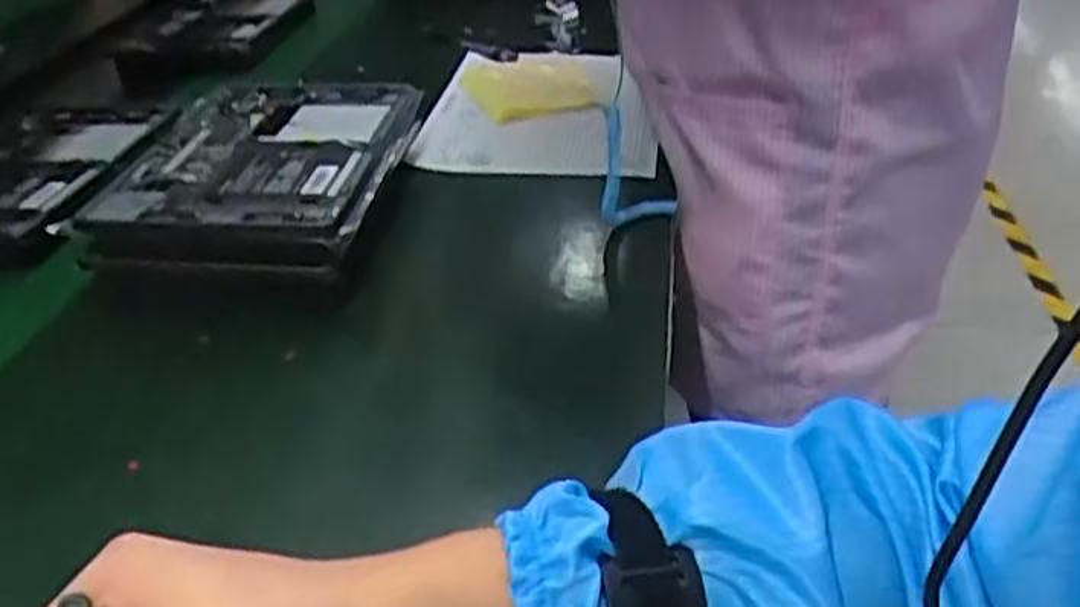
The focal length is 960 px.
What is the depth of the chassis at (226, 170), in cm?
67.0
